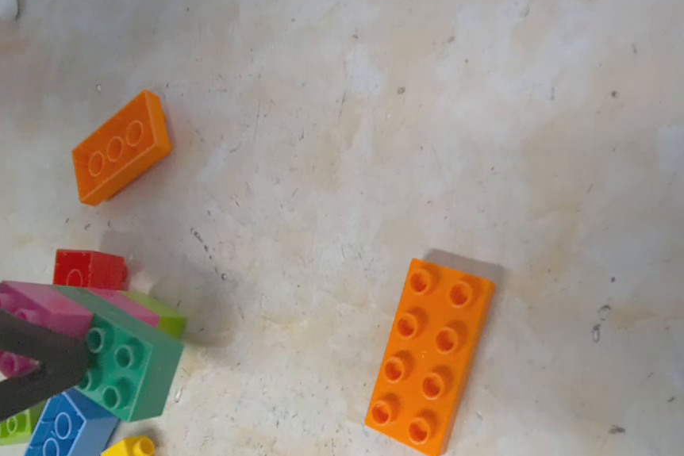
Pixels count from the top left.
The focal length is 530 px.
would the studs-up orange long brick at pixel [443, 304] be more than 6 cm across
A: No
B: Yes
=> A: No
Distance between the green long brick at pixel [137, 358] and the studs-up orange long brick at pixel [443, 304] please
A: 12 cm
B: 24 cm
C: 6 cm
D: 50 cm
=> A: 12 cm
